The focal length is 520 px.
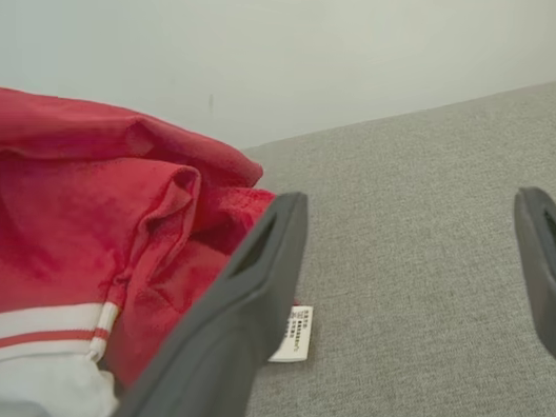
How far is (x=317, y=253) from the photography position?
308 millimetres

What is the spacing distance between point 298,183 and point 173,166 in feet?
0.555

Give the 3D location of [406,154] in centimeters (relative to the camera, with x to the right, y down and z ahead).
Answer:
(9.7, -4.2, 38.6)

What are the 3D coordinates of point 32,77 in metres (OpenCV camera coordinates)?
(-0.276, -0.153, 0.690)

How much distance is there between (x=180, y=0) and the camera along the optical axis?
0.624 metres

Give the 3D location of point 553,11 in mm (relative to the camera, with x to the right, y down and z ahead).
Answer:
(328, -244, 561)

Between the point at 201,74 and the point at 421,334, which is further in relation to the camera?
the point at 201,74

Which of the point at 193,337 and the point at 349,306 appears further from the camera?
the point at 349,306

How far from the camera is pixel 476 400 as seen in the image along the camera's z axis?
0.199 meters

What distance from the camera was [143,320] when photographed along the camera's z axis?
224mm

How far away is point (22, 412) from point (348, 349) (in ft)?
0.412

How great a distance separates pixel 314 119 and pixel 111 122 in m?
0.465

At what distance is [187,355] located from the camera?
0.251 ft

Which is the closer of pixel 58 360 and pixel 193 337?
pixel 193 337

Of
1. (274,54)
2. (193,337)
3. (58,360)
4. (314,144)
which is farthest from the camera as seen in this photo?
(274,54)

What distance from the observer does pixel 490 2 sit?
1.869 ft

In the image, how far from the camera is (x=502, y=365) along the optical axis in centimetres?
20.6

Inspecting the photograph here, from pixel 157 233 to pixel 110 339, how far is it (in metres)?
0.044

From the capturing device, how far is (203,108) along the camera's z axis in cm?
68.5

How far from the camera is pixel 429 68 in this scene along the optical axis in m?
0.618

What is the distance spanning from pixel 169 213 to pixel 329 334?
9.3 centimetres

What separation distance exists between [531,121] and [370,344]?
0.828 ft

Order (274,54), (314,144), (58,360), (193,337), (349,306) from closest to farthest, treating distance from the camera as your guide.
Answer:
(193,337), (58,360), (349,306), (314,144), (274,54)
